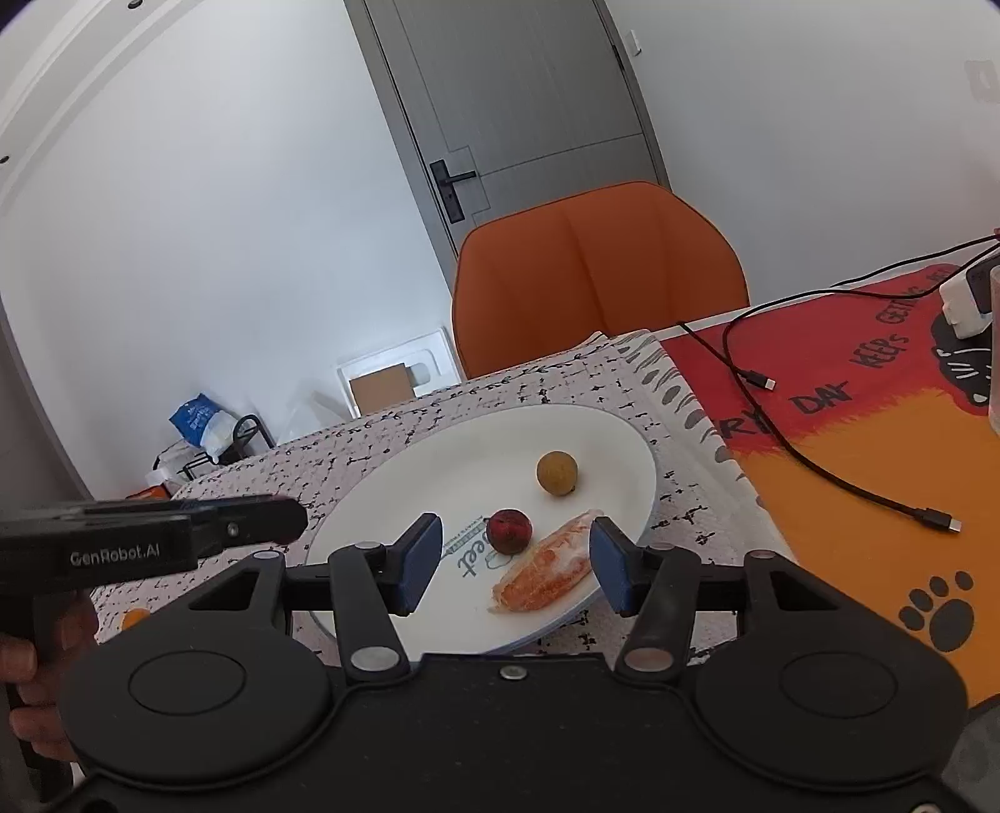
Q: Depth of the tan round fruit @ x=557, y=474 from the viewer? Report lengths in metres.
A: It's about 0.273 m away.
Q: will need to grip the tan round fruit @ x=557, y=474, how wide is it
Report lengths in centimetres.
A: Around 2.5 cm across.
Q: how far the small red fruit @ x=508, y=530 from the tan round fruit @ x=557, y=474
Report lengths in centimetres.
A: Around 4.8 cm.
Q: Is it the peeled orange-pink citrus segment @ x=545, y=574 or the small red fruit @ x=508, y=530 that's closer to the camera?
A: I'd say the peeled orange-pink citrus segment.
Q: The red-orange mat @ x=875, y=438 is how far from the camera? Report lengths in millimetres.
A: Maybe 231 mm.
